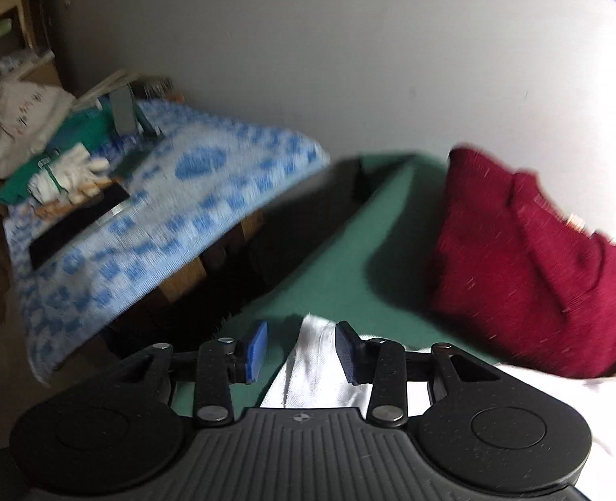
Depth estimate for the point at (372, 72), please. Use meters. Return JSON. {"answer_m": 0.338}
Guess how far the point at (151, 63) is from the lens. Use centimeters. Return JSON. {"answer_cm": 57.3}
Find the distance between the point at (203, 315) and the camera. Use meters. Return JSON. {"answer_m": 0.505}
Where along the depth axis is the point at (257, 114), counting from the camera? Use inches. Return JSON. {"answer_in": 19.9}
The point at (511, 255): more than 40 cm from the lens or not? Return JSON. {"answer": false}
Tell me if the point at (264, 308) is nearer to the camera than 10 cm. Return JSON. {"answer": false}
